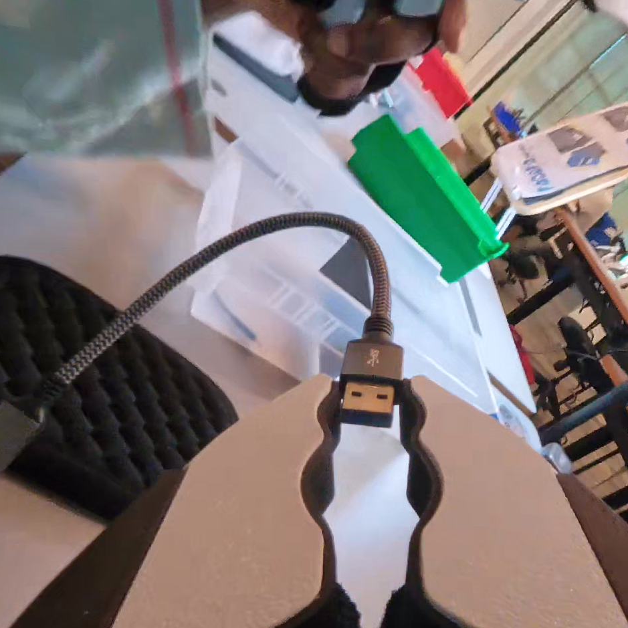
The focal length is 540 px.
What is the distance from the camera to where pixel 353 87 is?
308mm

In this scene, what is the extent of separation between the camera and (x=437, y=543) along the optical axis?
2.90 inches

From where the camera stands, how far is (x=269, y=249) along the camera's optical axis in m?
0.39

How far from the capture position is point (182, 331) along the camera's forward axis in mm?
420

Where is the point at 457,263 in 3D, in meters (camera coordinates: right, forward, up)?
(0.241, 0.903, 0.072)

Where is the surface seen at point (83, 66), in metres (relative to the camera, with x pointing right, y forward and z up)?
(-0.115, 0.323, 0.119)

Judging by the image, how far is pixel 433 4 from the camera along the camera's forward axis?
0.869 feet

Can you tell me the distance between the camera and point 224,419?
35.9cm

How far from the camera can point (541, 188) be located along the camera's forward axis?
112.4cm

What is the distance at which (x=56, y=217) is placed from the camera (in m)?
0.41

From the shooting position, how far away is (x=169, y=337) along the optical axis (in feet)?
1.33

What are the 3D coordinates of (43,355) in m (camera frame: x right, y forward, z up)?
(-0.139, 0.300, -0.027)

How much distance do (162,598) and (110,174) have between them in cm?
46.4
